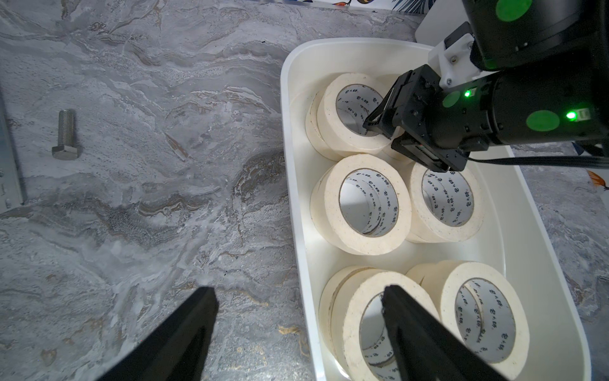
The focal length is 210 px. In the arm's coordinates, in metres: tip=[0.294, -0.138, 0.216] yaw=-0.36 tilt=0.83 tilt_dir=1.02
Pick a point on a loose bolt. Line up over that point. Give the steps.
Loose bolt: pixel (65, 135)
Spot straight below the gripper: (268, 273)
Gap right in the picture ≈ -0.266 m
Gap up in the picture ≈ 0.156 m
Picture right, in the arm's axes = (cos(yaw), sin(yaw)) = (cos(-0.36), sin(-0.36)) = (0.936, -0.352)
Picture up, in the arm's axes = (-sin(yaw), cos(yaw)) = (0.352, 0.936)
Move = gap right × picture right + gap up × picture up = -0.266 × (0.936, -0.352) + 0.156 × (0.352, 0.936) = (-0.194, 0.240) m
Target = tip + move = (0.294, -0.138) + (-0.194, 0.240) = (0.100, 0.102) m
Length of the move = √((-0.194)² + 0.240²) = 0.309 m
Lined up before the move (within 0.02 m)? 0.309 ≥ 0.02, so no
